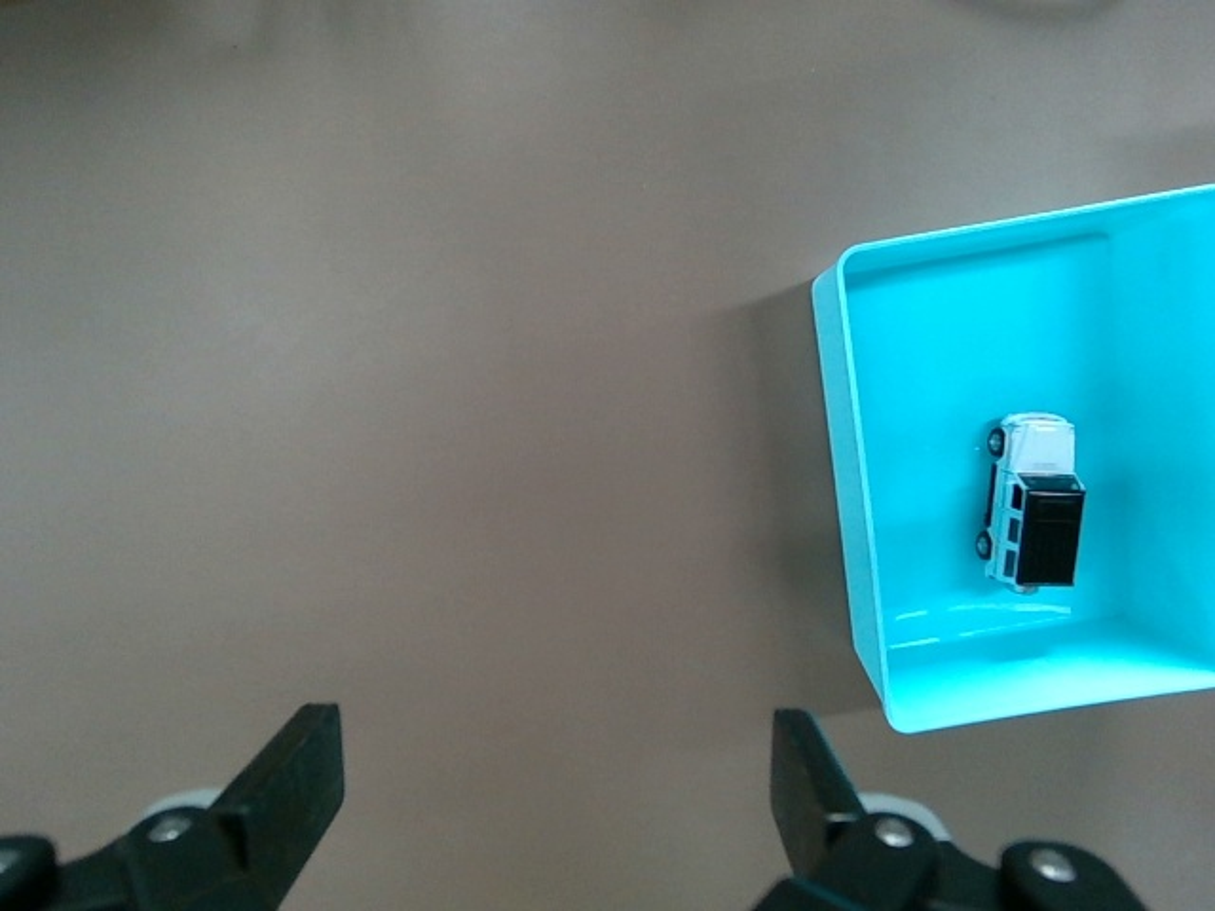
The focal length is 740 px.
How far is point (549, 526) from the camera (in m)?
0.57
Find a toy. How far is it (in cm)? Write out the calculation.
Pixel: (1028, 541)
Endpoints: (1022, 593), (1042, 412)
Size in the image = sqrt((1042 - 1022)^2 + (593 - 412)^2) = 182 px
Physical size: about 13.3 cm
Distance from the camera = focal length * physical size / size in the image = 740 * 13.3 / 182 = 54.1 cm
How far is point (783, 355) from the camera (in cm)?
54.8
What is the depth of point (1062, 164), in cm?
52.5
